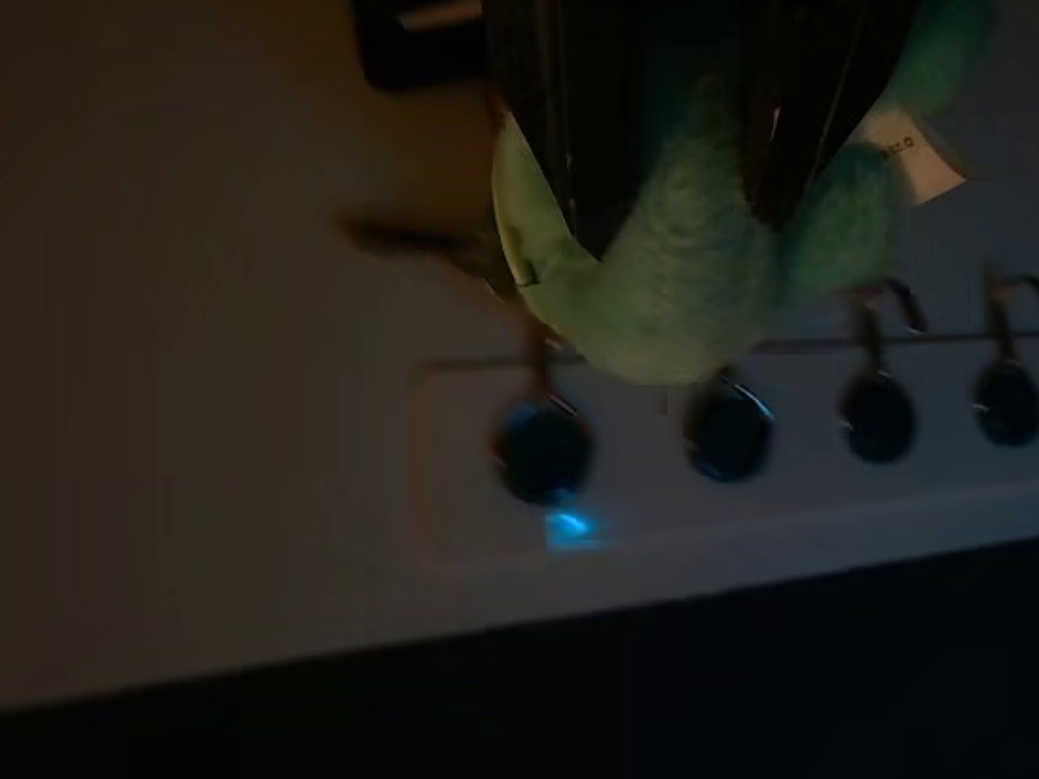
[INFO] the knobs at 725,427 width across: 0.021 meters
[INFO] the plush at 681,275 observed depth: 0.092 meters
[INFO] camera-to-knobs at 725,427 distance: 0.168 meters
